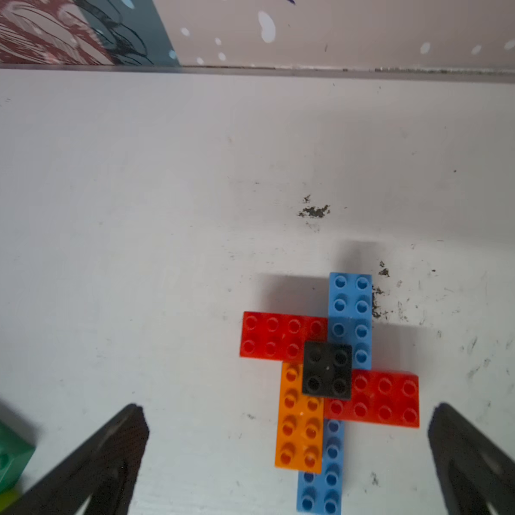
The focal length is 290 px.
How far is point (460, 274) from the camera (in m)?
0.248
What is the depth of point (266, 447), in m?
0.233
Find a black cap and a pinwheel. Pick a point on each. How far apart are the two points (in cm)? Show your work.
Black cap: at (327, 370), depth ≈ 18.6 cm
Pinwheel: at (333, 404), depth ≈ 19.7 cm
Gap across the image ≈ 2.6 cm
Depth gap = 19.7 - 18.6 = 1.1 cm
Total distance = sqrt(gap across the image^2 + depth gap^2) = sqrt(2.6^2 + 1.1^2) = 2.8 cm
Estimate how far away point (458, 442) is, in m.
0.080
